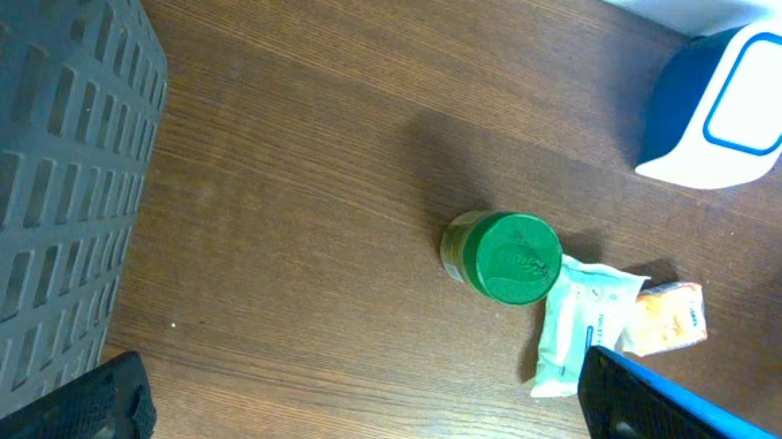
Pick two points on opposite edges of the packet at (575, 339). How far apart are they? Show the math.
Real size: about 12.9 cm
Opposite edges: (553, 396), (606, 265)
Size in pixels = sqrt((606 - 553)^2 + (396 - 265)^2) = 141 px
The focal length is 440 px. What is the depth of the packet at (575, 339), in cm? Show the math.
Distance = focal length * real size / size in pixels = 440 * 12.9 / 141 = 40.3 cm
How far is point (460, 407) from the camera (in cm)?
39.4
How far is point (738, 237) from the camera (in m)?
0.434
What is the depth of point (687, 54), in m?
0.386
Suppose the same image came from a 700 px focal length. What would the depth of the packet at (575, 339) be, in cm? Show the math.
Distance = focal length * real size / size in pixels = 700 * 12.9 / 141 = 64.0 cm
